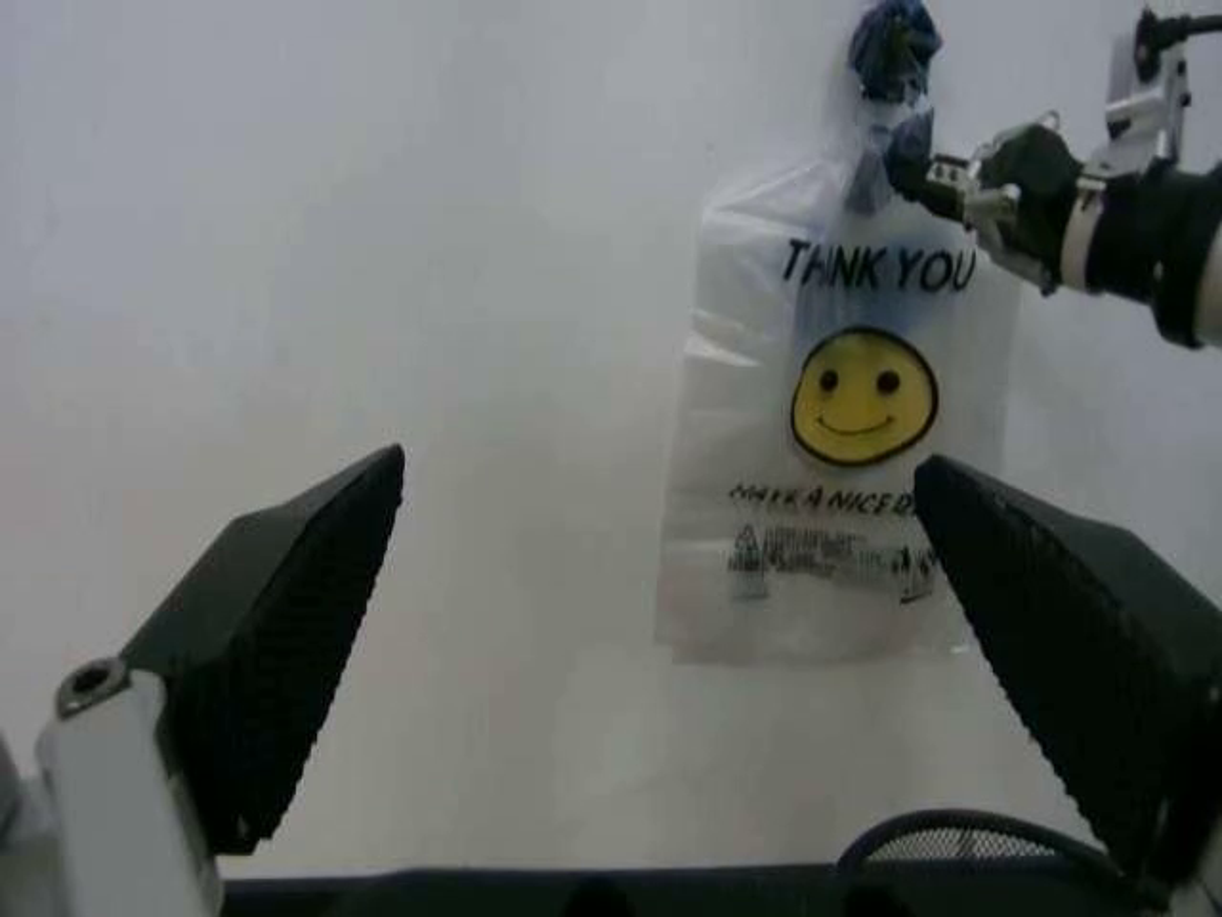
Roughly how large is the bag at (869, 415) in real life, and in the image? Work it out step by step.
Real size ≈ 27.7 cm
Edges: (683, 393), (1001, 432)
Size in the image = √((1001 − 683)² + (432 − 393)²) = 320 px
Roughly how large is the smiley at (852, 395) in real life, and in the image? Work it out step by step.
Real size ≈ 11.8 cm
Edges: (801, 378), (933, 422)
Size in the image = √((933 − 801)² + (422 − 378)²) = 139 px
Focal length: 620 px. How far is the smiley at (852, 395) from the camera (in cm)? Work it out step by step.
Distance = focal length × real size ÷ size in the image = 620 × 11.8 ÷ 139 = 52.6 cm
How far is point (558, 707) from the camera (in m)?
0.55
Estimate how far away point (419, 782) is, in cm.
56.0
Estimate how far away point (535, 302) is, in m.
0.48
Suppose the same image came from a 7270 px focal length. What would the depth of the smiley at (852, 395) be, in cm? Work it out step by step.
Distance = focal length × real size ÷ size in the image = 7270 × 11.8 ÷ 139 = 617.2 cm
